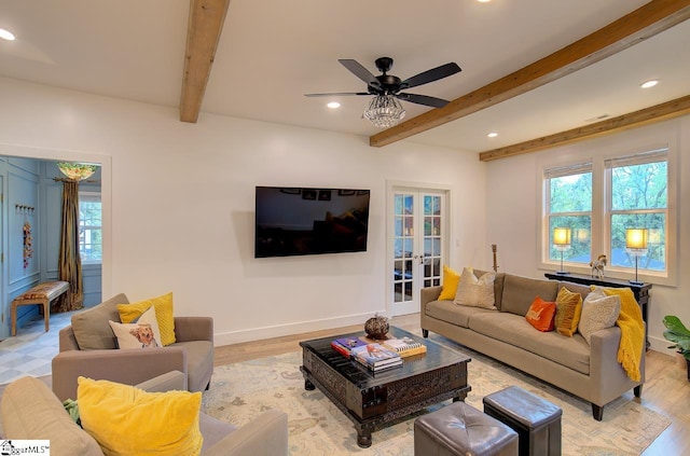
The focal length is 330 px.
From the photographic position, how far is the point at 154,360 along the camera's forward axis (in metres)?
2.22

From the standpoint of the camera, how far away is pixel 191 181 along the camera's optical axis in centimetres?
389

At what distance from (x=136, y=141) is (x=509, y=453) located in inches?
166

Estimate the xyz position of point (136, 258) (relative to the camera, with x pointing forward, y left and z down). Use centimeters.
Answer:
(364, 228, 33)

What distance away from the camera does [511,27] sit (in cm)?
230

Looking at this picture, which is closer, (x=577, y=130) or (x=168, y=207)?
(x=168, y=207)

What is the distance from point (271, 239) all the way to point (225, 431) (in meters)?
2.68

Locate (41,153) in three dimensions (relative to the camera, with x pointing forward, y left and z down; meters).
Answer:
(3.23, 2.94, -0.72)

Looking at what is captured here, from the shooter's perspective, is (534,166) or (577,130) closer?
(577,130)

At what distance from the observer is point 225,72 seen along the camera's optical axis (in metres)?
2.96

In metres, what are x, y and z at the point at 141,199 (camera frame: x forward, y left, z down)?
(3.66, 2.23, -0.31)

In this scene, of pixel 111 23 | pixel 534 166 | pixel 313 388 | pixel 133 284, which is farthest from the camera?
pixel 534 166

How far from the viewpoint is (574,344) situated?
9.11 feet

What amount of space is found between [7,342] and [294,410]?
3.98 m

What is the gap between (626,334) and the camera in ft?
8.71

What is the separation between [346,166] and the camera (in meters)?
4.85

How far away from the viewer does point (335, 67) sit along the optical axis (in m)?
2.86

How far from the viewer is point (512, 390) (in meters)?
2.19

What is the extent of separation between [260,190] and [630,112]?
4525mm

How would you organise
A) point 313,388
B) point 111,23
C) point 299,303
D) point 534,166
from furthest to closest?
point 534,166 → point 299,303 → point 313,388 → point 111,23

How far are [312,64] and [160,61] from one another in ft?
4.15

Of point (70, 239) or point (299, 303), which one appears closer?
point (299, 303)

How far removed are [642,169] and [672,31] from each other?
2.45 metres
